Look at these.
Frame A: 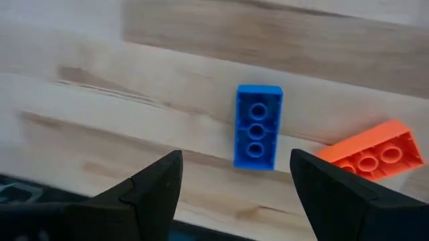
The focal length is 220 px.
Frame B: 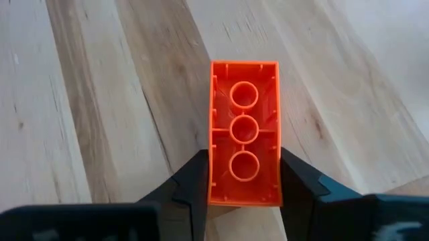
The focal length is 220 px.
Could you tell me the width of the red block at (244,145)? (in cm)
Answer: 3.0 centimeters.
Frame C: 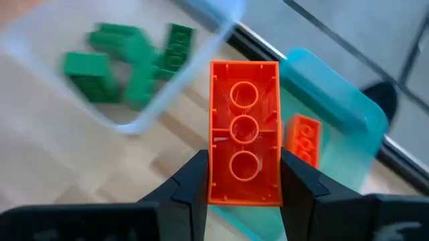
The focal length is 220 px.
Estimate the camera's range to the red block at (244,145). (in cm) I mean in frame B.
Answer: 9.6 centimeters.
